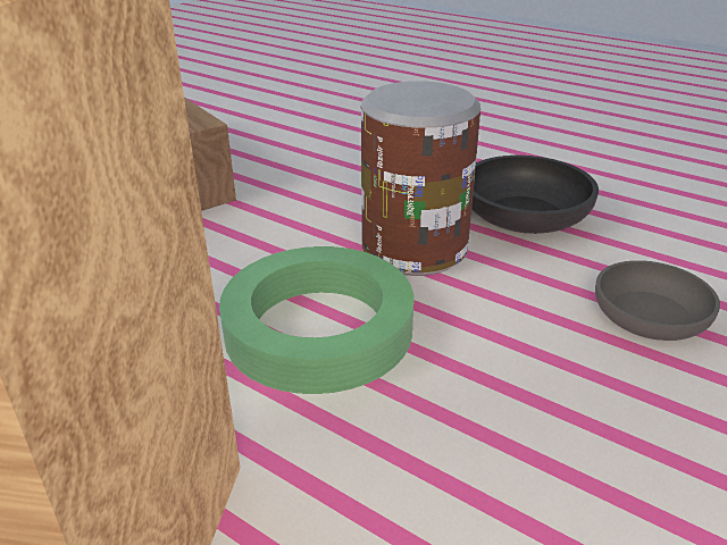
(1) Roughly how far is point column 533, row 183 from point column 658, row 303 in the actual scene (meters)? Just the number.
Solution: 0.16
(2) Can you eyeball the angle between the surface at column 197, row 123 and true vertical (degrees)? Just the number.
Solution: 90
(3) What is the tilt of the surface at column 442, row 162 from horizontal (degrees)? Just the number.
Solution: 90
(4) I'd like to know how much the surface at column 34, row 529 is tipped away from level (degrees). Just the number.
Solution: 90
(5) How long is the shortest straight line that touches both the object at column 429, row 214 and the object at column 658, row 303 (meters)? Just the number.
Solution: 0.09
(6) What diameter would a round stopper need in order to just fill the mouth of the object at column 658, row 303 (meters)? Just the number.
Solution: 0.06
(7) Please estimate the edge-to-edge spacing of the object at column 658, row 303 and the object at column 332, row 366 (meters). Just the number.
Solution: 0.11
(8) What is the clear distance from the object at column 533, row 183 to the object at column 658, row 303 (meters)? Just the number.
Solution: 0.05
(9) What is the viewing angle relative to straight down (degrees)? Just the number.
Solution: 57
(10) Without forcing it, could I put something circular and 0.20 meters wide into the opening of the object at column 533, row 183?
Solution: no
